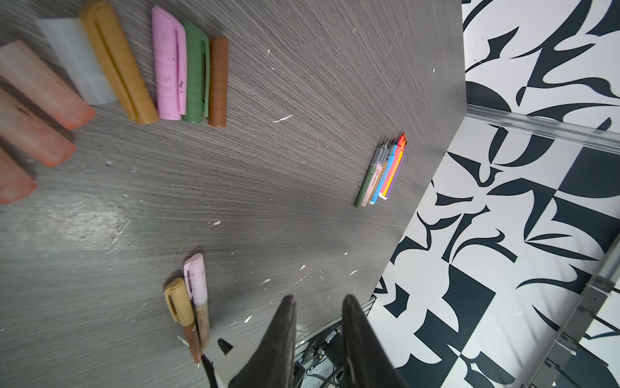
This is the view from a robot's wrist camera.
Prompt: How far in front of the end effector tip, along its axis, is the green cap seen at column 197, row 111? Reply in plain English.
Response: Approx. 9.7 centimeters.

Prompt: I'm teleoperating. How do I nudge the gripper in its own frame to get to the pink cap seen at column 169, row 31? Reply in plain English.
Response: The hand-frame displacement from the fingertips to the pink cap seen at column 169, row 31 is 8.7 centimeters to the left, 10.7 centimeters up and 9.0 centimeters forward.

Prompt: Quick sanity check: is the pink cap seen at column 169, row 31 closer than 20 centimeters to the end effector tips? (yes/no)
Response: yes

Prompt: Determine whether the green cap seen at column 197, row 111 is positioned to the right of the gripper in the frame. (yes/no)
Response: no

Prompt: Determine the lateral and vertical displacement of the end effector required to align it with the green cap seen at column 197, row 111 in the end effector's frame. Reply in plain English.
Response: Shift 8.4 centimeters to the left and 6.3 centimeters up.

